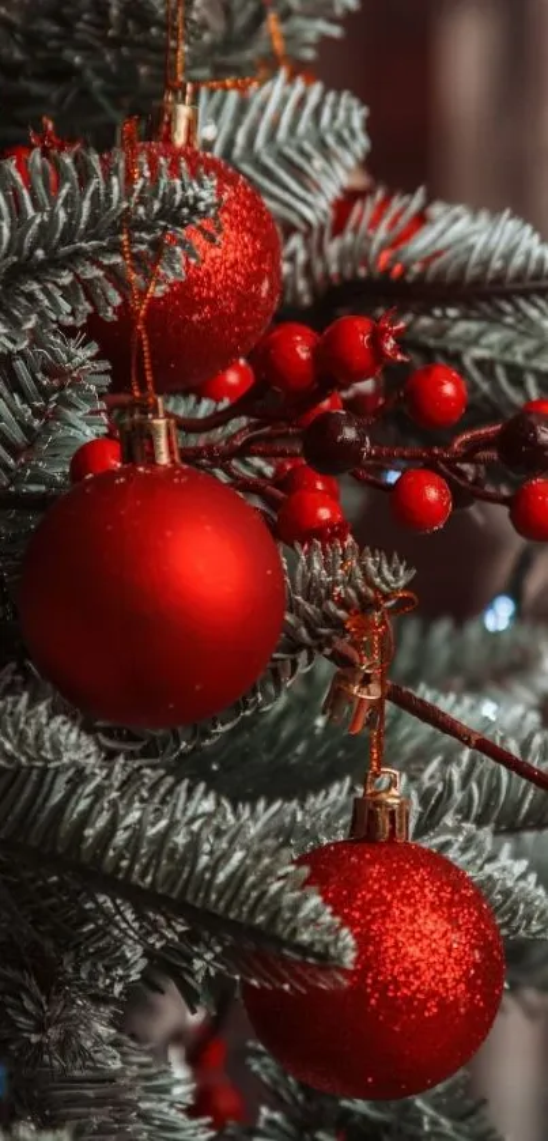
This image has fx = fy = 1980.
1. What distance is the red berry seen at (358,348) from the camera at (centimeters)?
46.0 centimeters
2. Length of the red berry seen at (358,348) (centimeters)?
2.2 centimeters
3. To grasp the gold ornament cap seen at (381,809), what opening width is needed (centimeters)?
1.3 centimeters
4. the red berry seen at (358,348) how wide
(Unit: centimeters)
1.6 centimeters
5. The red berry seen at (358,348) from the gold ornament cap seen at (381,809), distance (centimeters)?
10.6 centimeters
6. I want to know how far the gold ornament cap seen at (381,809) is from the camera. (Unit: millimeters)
447 millimeters
